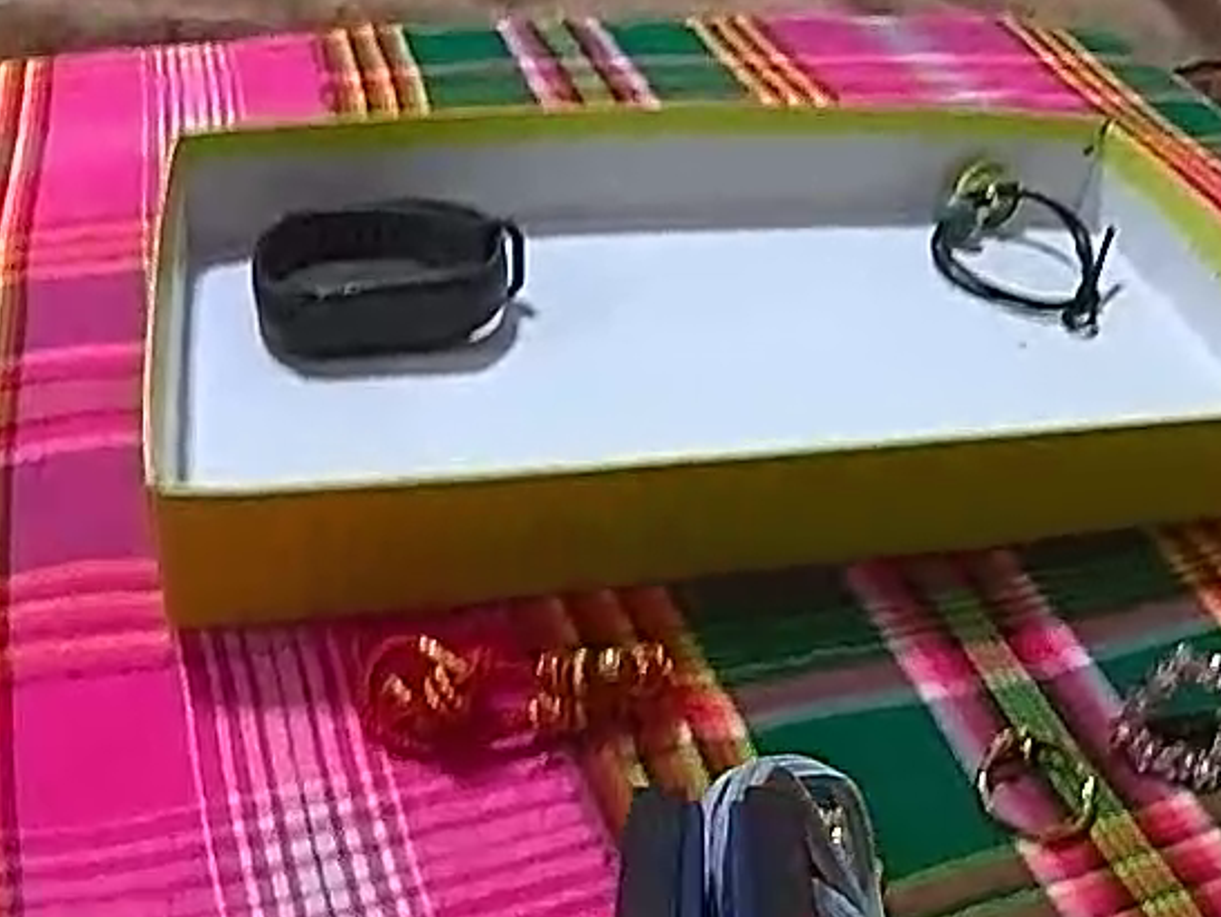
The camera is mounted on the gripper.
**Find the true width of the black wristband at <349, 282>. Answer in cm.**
6.5 cm

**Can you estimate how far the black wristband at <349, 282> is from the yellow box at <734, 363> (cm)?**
9.7 cm

